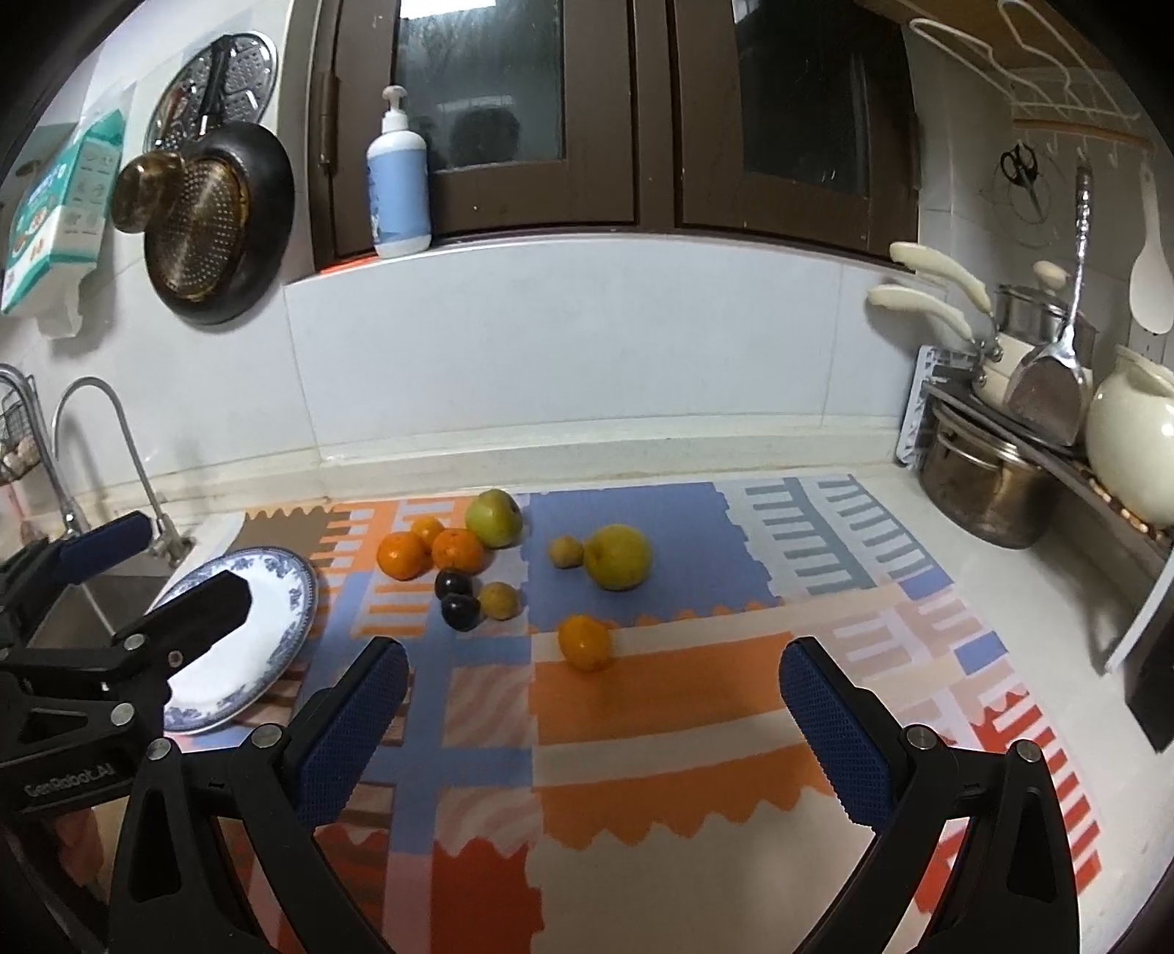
<question>In normalised coordinates running from -1 at the left edge to +1 at the right edge, is the orange fruit located at 401,555's horizontal coordinate positive or negative?</question>
<answer>negative</answer>
<question>If this photo were flipped top-to-bottom, would the yellow fruit located at 617,555 appear to the left or right of the orange fruit located at 401,555?</question>
<answer>right</answer>
